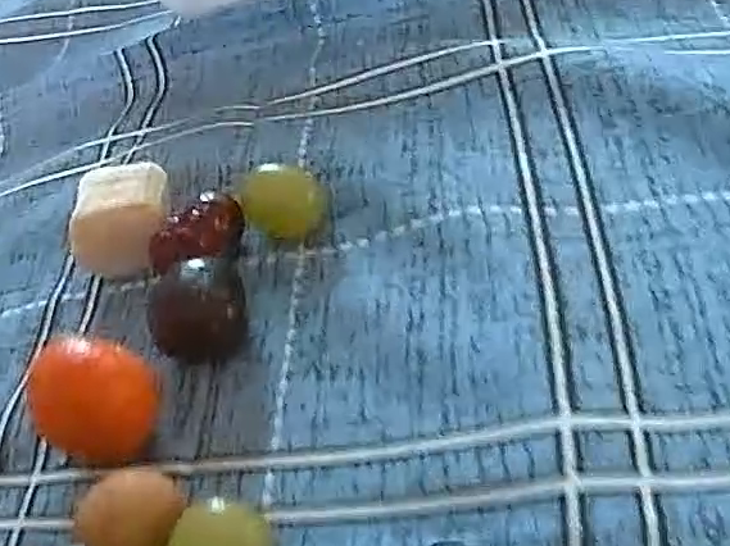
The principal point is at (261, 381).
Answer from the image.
so where's the dark plum relative to the camera? x, y, z please, in meters, axes x right, y down, z forward.
[-0.014, -0.014, 0.200]
Provide the 3D position vector of the beige chunk in the camera's frame, axes x right, y down, z forward, in meters.
[-0.041, -0.046, 0.234]
